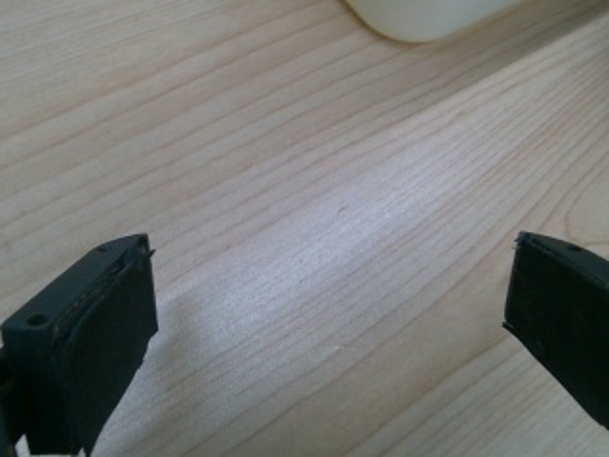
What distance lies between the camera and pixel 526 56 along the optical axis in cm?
17.3

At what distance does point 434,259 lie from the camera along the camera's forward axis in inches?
5.26

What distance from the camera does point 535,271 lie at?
0.245 feet

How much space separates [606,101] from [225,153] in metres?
0.151

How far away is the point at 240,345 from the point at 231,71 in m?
0.101

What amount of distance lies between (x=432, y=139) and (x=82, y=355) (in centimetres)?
13.1

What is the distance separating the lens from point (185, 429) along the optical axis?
0.108m

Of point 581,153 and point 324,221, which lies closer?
point 324,221

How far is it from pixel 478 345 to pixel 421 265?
28mm

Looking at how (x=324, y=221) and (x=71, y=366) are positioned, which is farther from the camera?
(x=324, y=221)

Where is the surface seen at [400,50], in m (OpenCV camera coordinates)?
(0.038, -0.072, 0.167)

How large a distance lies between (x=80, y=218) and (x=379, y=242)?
0.095 meters

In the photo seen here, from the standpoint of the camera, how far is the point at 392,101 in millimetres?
157

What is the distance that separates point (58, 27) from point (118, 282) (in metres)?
0.133

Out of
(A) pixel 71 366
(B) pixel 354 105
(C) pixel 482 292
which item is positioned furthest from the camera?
(B) pixel 354 105

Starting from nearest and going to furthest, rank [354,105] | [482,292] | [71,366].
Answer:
1. [71,366]
2. [482,292]
3. [354,105]

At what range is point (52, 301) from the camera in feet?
0.211

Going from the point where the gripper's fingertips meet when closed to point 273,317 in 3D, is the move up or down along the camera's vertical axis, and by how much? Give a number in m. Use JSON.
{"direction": "down", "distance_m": 0.019}

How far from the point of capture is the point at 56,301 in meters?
0.064

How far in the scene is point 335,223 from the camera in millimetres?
135

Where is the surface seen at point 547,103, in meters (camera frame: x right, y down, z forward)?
(0.094, -0.049, 0.164)

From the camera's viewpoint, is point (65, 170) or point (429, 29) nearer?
point (65, 170)

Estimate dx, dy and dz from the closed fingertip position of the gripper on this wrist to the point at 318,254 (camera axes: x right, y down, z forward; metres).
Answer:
(0.000, 0.001, 0.017)

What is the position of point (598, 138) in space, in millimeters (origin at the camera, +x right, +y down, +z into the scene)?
(111, -34, 160)

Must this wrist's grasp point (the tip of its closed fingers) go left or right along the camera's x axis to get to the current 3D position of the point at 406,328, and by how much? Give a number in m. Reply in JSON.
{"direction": "right", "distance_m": 0.026}

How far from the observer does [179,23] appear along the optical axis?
16.2 cm

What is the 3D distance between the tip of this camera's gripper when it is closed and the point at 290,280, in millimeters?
17
